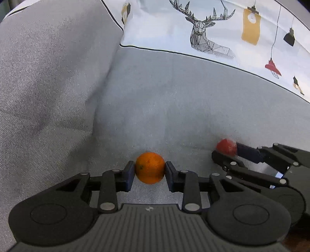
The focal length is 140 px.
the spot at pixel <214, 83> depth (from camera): 10 inches
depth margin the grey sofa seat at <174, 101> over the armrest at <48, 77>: 5 inches
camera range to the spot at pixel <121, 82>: 9 inches
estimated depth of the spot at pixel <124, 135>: 8 inches
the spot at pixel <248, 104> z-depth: 9 inches
